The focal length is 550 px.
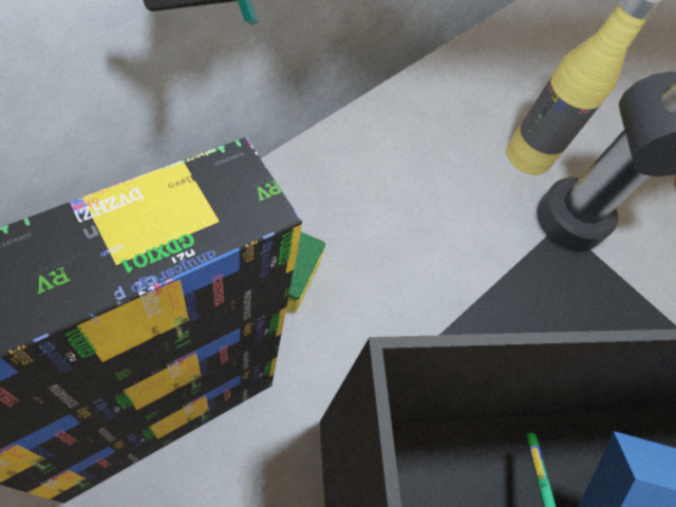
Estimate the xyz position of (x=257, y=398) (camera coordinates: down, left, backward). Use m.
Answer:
(0.130, 0.072, -0.494)

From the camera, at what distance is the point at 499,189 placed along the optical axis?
653 millimetres

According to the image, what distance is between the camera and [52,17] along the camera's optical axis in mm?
409

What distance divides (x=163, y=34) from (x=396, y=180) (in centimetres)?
28.8

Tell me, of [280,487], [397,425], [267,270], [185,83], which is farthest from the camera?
[185,83]

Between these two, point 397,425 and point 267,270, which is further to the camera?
point 397,425

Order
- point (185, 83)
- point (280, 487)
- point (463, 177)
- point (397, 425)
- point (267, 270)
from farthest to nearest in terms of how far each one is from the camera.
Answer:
point (463, 177) > point (185, 83) > point (397, 425) > point (280, 487) > point (267, 270)

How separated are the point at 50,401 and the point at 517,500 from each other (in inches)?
15.60

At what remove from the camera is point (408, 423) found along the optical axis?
49.9 centimetres

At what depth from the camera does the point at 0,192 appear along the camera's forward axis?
0.49 metres

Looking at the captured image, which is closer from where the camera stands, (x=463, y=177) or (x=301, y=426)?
(x=301, y=426)

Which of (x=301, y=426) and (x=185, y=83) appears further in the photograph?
(x=185, y=83)

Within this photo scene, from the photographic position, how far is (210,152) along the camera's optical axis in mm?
263

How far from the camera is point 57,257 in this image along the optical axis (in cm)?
22.6

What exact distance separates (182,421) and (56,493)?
0.10 meters

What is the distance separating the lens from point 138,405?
13.28 inches

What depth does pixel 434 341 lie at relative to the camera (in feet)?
1.01

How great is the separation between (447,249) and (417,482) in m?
0.24

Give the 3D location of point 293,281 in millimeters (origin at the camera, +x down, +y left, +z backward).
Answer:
(26, 42, -510)

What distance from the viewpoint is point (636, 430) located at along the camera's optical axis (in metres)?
0.53

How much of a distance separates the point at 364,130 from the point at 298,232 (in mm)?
430

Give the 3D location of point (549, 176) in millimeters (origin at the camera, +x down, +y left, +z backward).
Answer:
(-94, -260, -675)

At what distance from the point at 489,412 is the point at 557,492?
0.10 metres
